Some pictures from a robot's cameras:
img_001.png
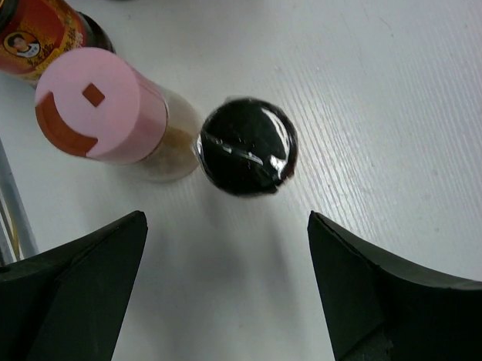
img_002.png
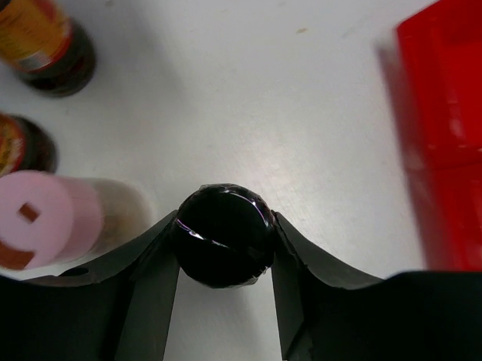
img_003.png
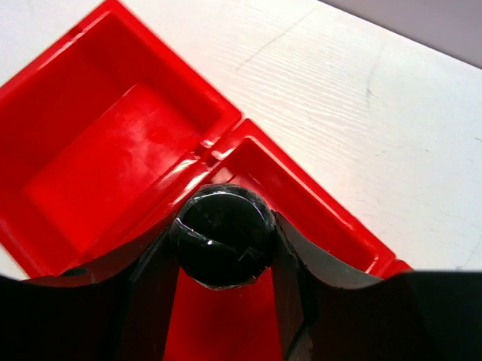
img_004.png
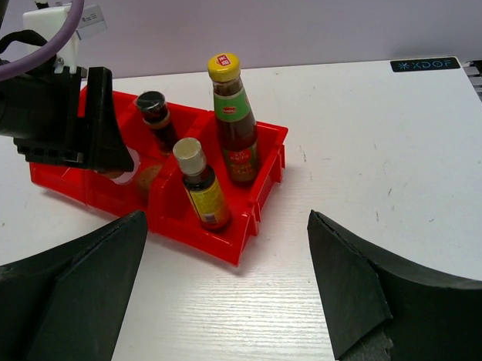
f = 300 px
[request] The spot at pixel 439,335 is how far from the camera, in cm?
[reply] ~5.7 centimeters
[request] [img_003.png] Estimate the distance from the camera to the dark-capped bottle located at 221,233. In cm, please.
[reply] ~11.4 centimeters
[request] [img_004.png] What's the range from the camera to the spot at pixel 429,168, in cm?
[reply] ~41.8 centimeters
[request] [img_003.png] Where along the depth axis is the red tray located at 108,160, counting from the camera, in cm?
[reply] ~25.0 centimeters
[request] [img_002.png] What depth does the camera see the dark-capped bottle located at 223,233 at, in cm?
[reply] ~11.4 centimeters
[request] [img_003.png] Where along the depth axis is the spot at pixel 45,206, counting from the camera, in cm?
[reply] ~24.2 centimeters
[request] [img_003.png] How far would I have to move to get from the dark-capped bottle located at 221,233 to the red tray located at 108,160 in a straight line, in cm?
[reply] ~17.4 centimeters
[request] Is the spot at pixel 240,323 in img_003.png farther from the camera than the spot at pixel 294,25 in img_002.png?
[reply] No
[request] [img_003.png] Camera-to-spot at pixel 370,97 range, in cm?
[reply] ~26.9 centimeters
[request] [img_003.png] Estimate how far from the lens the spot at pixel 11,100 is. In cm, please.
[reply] ~18.7 centimeters
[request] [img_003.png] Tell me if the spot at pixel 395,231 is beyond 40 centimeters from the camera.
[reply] No
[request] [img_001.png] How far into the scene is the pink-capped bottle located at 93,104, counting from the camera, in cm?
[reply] ~12.4 centimeters
